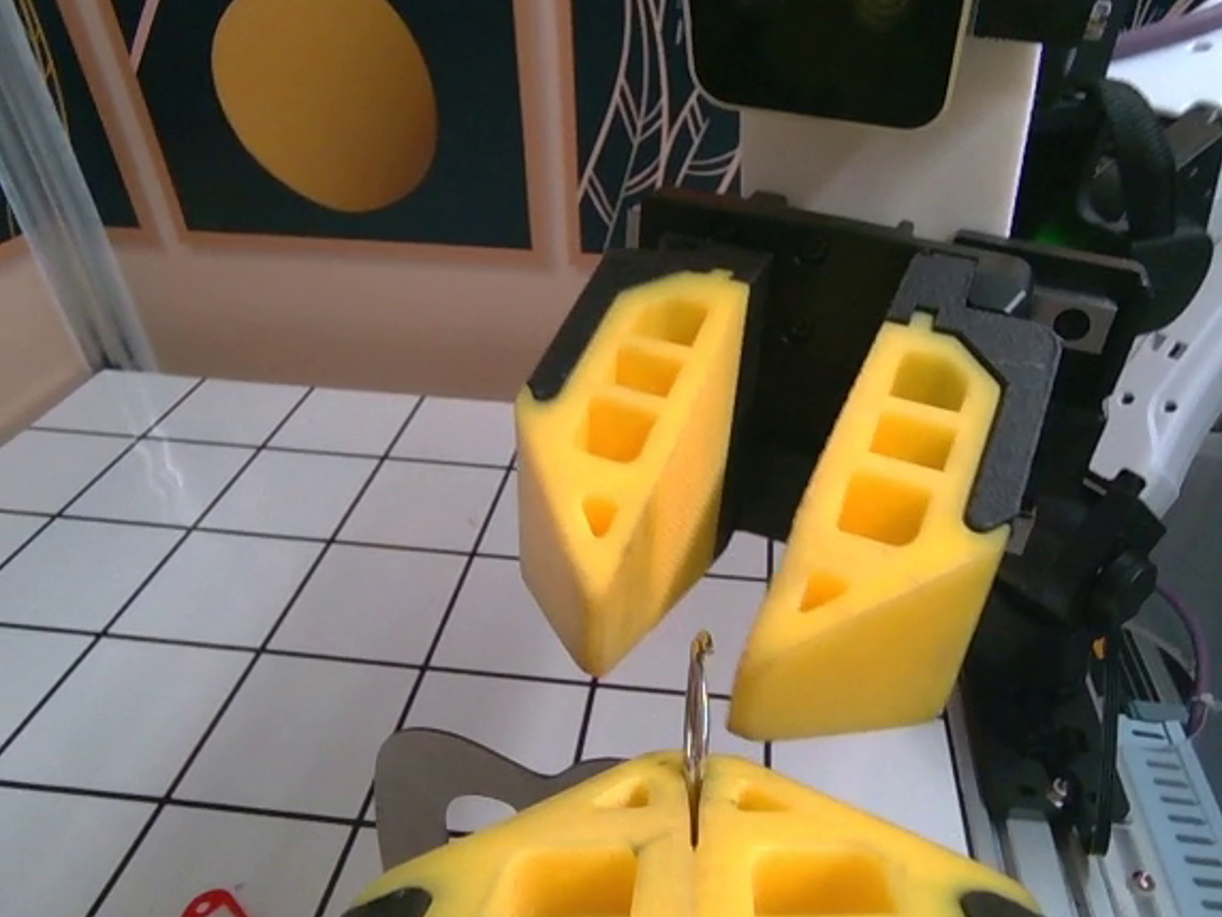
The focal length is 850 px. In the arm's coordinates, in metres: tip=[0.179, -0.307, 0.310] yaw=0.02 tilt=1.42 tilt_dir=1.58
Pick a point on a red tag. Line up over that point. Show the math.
Red tag: pixel (206, 915)
Where the gripper would land: below the picture
Offset right in the picture ≈ -0.205 m
Offset up in the picture ≈ 0.138 m
Picture right, in the arm's axes = (cos(yaw), sin(yaw)) = (cos(0.02), sin(0.02)) = (1.000, 0.020)
Picture up, in the arm's axes = (-sin(yaw), cos(yaw)) = (-0.020, 1.000)
Move = offset right × picture right + offset up × picture up = -0.205 × (1.000, 0.020) + 0.138 × (-0.020, 1.000) = (-0.208, 0.134) m
New position = tip + move = (0.179, -0.307) + (-0.208, 0.134) = (-0.029, -0.173) m
Length of the move = √((-0.208)² + 0.134²) = 0.247 m
Lined up before moving (within 0.02 m)? 0.247 ≥ 0.02, so no
